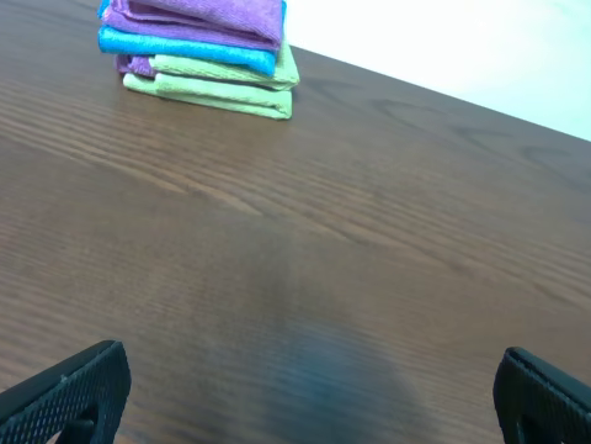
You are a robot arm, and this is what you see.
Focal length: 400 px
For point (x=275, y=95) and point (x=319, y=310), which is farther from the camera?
point (x=275, y=95)
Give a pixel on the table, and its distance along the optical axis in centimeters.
(x=405, y=222), 35.5 centimetres
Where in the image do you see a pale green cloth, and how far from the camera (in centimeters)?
(x=221, y=90), 39.7 centimetres
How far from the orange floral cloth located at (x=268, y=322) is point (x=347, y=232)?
not in this picture
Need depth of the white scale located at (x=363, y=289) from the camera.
no white scale in this image
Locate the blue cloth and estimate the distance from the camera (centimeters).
(x=188, y=46), 36.6 centimetres
